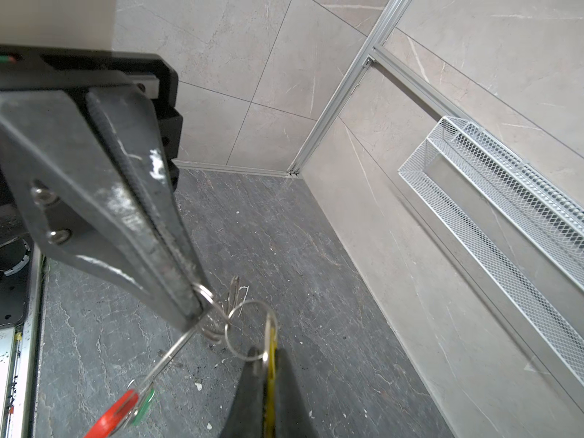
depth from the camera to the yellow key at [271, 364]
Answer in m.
approx. 0.081 m
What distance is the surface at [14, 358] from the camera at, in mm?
approx. 285 mm
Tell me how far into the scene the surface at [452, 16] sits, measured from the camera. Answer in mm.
approx. 598 mm
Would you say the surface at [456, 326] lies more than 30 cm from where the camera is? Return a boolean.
true
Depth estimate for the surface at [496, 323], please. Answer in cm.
approx. 55.0 cm
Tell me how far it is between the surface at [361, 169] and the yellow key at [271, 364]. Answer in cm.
approx. 75.7 cm
